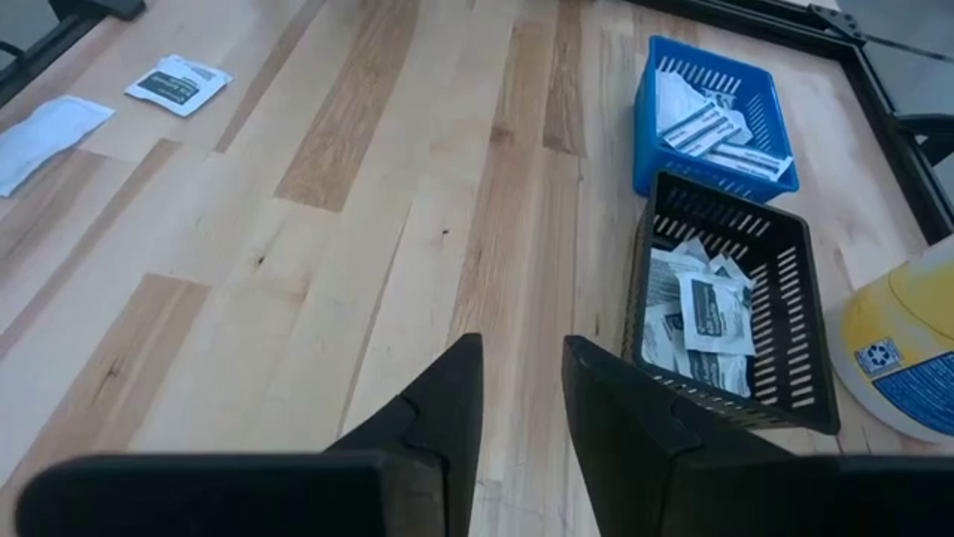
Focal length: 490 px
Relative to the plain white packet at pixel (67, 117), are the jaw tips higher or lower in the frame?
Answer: Lower
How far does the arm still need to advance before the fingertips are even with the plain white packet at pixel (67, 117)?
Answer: Approx. 23.7cm
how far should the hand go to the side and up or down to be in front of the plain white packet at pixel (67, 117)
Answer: Left: 28.3cm, up: 4.1cm
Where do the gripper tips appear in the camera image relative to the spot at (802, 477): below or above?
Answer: Above
